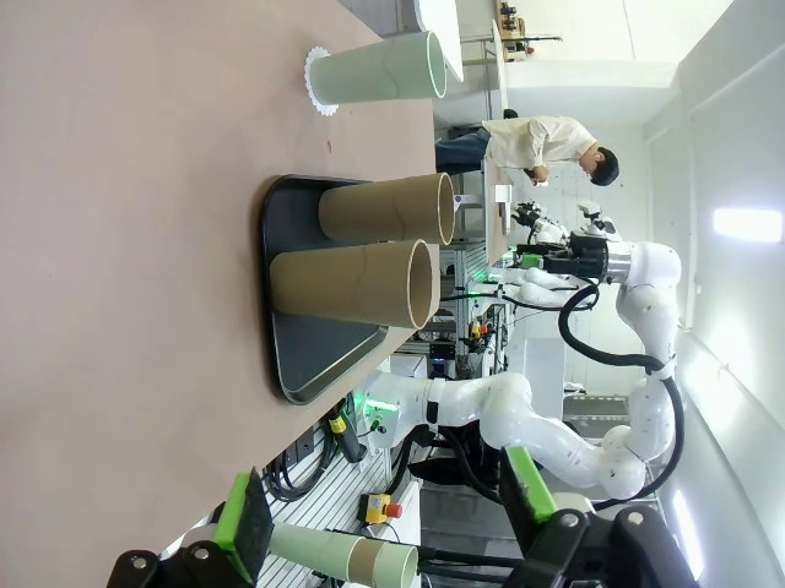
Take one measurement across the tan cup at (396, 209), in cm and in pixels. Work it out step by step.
Actual size ~ 16.4 cm
Edges: (319, 209), (453, 209)
Size in the image = 453 - 319 = 134 px
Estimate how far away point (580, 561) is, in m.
0.09
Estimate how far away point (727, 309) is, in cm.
308.8
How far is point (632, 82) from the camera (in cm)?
363.8
